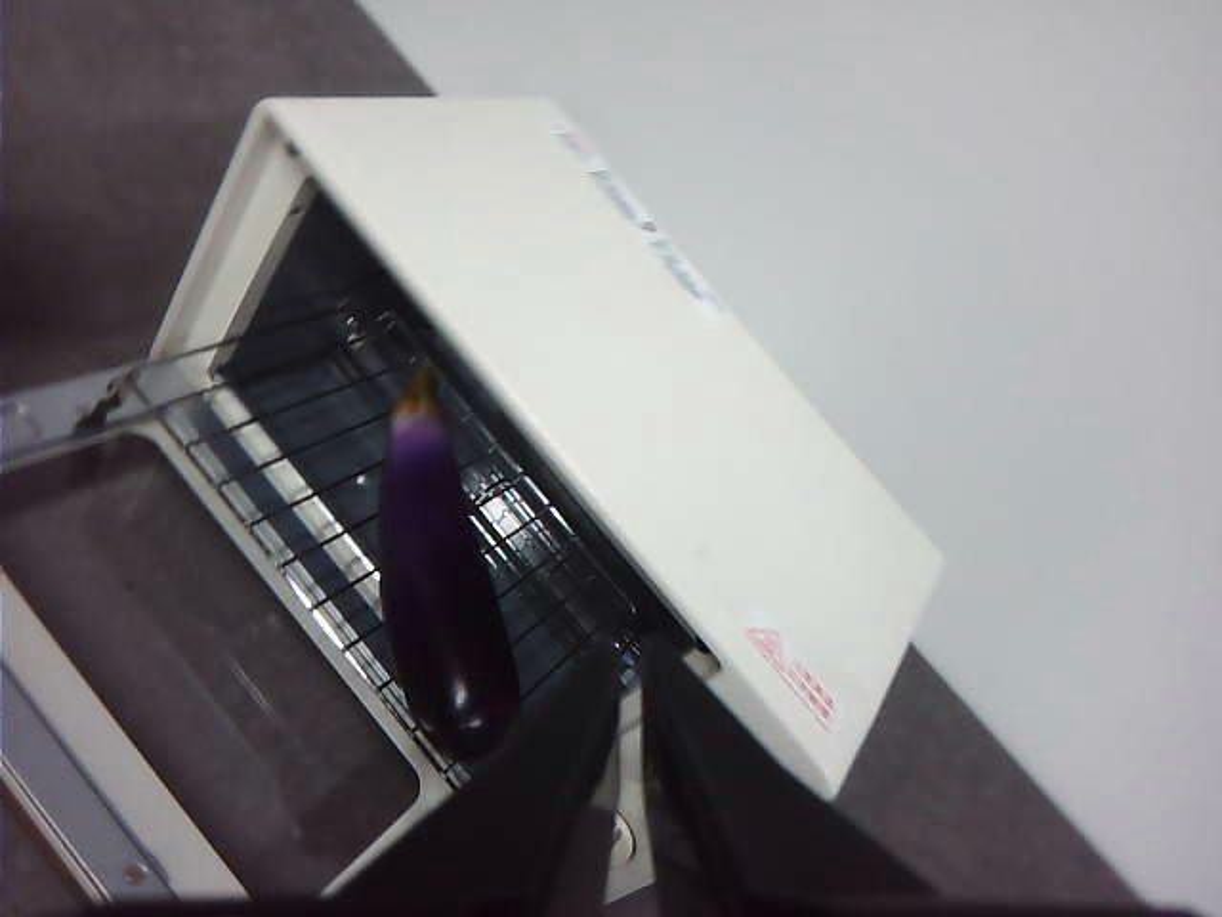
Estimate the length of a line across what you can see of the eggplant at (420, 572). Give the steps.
Real size ≈ 4.5 cm
Endpoints: (380, 584), (481, 555)
Size in pixels = √((481 - 380)² + (584 - 555)²) = 105 px
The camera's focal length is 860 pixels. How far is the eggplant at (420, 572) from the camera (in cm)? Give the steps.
Distance from the camera = focal length × real size / size in pixels = 860 × 4.5 / 105 = 36.9 cm
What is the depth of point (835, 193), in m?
0.700
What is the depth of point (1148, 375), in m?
0.631
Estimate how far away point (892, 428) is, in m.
0.741
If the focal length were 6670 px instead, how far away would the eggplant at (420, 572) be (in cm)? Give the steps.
Distance from the camera = focal length × real size / size in pixels = 6670 × 4.5 / 105 = 285.9 cm
